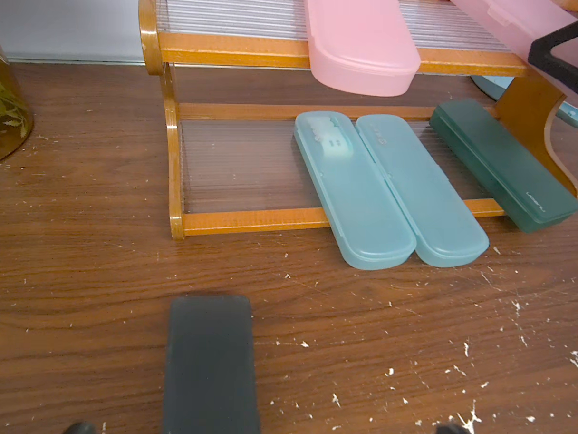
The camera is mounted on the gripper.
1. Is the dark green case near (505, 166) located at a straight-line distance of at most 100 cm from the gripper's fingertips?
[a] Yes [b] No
a
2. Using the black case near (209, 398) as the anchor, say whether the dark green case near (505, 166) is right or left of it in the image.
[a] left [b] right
b
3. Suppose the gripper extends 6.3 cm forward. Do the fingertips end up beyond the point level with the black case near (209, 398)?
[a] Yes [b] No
b
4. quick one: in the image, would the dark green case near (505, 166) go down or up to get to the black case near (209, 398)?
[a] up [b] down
b
